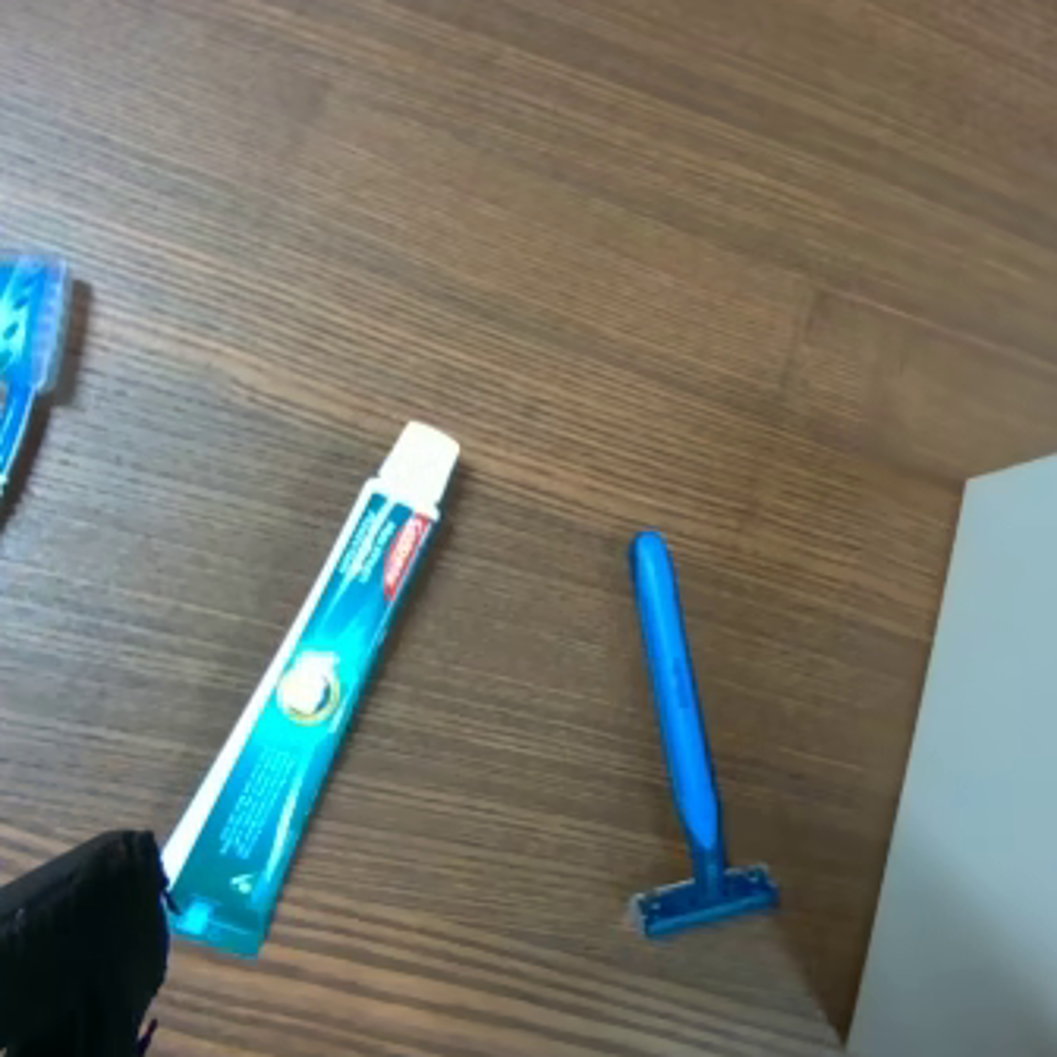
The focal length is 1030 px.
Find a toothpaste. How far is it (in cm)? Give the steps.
Location: (231, 847)
Opposite edges: (194, 940), (410, 427)
Apparent size = sqrt((410 - 194)^2 + (940 - 427)^2) = 557 px
Actual size: about 14.2 cm
Depth = focal length * actual size / apparent size = 1030 * 14.2 / 557 = 26.3 cm
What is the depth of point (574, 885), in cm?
29.0
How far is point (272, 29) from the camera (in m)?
0.298
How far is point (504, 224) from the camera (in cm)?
31.1
